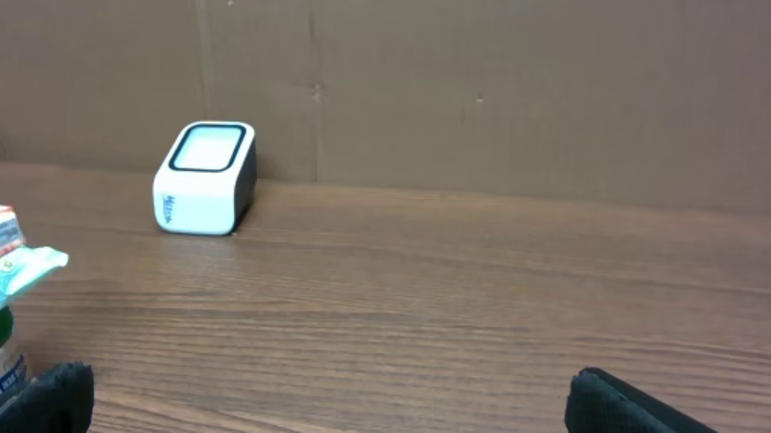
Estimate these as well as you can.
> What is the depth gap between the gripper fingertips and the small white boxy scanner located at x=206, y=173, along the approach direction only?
Approx. 41.5 cm
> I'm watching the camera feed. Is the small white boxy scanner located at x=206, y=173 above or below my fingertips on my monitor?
Above
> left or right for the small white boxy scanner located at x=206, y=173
Left
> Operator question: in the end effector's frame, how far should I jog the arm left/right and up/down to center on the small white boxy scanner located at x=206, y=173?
13.2 cm to the left, then 11.3 cm down
